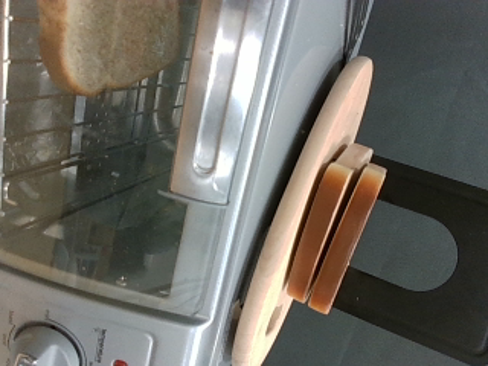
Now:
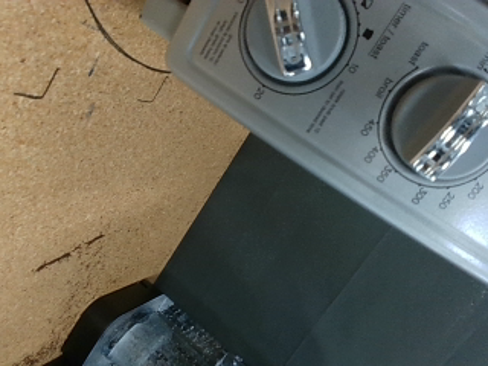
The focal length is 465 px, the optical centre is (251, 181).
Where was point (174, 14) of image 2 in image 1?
out of view
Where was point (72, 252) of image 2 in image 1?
out of view
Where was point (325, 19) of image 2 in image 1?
out of view
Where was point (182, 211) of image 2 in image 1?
hidden
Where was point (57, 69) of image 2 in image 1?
out of view
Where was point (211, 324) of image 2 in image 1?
out of view
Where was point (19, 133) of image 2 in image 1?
out of view
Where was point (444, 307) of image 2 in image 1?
[325, 321]
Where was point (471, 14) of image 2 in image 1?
[25, 291]
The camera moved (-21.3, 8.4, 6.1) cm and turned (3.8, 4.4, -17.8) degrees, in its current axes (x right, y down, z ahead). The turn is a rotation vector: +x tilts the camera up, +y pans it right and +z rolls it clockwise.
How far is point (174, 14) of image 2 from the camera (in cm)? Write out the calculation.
Match in image 1: out of view, so can't triangulate
Depth by eye ~ 19.6 cm
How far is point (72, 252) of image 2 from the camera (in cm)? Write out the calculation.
Match in image 1: out of view, so can't triangulate
Depth by eye ~ 38.3 cm
